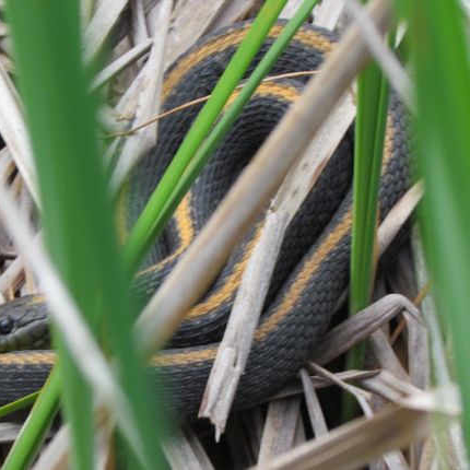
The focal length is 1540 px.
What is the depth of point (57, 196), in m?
0.312
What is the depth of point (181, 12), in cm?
72.8
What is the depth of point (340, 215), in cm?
63.0
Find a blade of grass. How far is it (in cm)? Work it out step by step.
Location: (366, 198)
Opposite edges: (347, 418), (373, 63)
Apparent size = √((373 − 347)² + (418 − 63)²) = 356 px
Actual size ≈ 11.5 cm
Depth = focal length × actual size ÷ apparent size = 1540 × 11.5 ÷ 356 = 49.7 cm
